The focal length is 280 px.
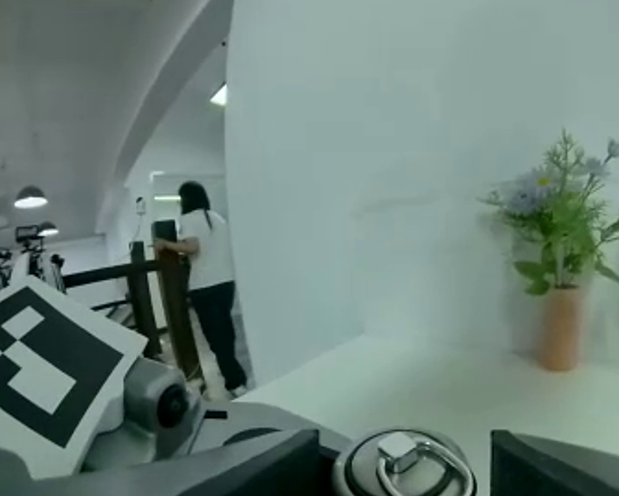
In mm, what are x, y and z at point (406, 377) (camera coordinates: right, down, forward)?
(142, 198, 377)

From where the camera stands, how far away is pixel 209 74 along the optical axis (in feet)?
9.873

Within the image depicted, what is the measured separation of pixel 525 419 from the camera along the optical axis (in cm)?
21.0

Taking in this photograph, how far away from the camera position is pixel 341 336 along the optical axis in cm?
66.4

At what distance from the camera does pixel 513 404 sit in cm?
24.2

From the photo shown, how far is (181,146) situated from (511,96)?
15.002 ft

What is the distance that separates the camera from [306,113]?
0.701 meters

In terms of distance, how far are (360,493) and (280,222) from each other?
75.6 cm

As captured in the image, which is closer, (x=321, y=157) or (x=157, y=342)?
(x=321, y=157)

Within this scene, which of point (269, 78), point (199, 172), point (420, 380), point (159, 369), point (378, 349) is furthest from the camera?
point (199, 172)

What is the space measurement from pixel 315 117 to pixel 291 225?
0.279 m

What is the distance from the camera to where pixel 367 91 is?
560mm

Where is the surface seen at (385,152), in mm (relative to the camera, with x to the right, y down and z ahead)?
(142, -193, 534)

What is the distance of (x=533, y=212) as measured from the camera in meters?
0.253

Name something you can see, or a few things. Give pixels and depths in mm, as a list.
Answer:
- steel lid (404,487): 63 mm

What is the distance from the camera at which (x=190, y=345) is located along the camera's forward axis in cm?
212.1

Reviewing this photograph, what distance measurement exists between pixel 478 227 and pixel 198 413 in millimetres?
451

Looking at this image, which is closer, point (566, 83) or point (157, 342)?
point (566, 83)
